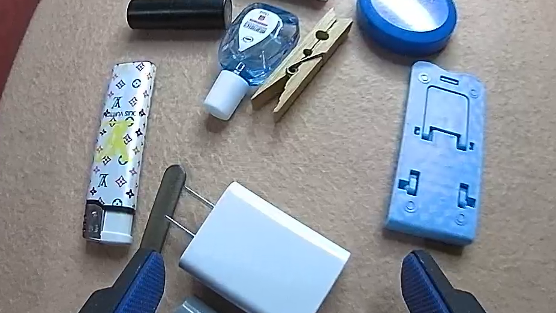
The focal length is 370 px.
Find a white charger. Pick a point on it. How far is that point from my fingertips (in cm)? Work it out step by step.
Where the fingertips would meet: pixel (284, 256), depth ≈ 12.9 cm
White charger: pixel (264, 266), depth ≈ 11.3 cm
Forward = object depth − fingertip depth = 11.3 − 12.9 = -1.6 cm
Right of the fingertips ≈ -0.6 cm
Down from the fingertips ≈ -0.1 cm
Distance = √(forward² + right² + down²) = √((-1.6)² + (-0.6)² + (-0.1)²) = 1.7 cm
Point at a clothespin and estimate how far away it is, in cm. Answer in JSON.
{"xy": [303, 64], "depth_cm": 15.1}
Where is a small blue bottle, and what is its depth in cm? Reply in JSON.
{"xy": [246, 50], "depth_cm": 15.0}
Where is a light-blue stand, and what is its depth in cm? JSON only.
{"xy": [438, 151], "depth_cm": 14.0}
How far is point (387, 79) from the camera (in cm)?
16.0
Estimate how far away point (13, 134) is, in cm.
16.1
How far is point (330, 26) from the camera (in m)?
0.158
